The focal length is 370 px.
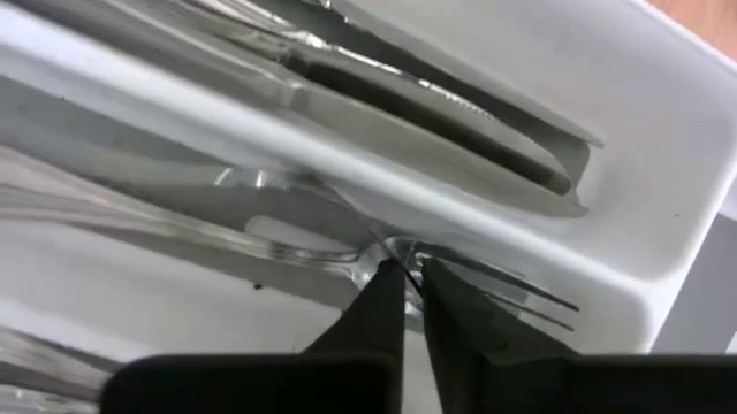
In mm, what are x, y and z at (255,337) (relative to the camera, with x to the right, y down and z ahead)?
(-36, 40, 116)

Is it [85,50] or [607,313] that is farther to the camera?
[607,313]

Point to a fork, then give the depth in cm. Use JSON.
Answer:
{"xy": [288, 247], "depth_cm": 11.7}

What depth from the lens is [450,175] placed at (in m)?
0.119

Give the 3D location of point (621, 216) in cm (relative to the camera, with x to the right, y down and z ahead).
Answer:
(8.6, 0.3, 12.7)

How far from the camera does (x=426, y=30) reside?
0.111 m

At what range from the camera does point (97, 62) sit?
0.262 feet

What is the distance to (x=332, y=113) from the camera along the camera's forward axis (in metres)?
0.107

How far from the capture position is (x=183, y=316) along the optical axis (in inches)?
4.40

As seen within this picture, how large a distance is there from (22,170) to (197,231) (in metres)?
0.047

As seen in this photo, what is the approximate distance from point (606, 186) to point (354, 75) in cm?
9.8

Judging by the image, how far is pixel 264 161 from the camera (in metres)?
0.110

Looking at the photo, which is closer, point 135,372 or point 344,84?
point 135,372

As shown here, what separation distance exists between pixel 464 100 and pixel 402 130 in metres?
0.024

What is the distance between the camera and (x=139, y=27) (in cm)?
9.3

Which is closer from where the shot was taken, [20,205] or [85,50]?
[85,50]

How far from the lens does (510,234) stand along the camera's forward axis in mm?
104

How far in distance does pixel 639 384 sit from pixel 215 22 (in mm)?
115
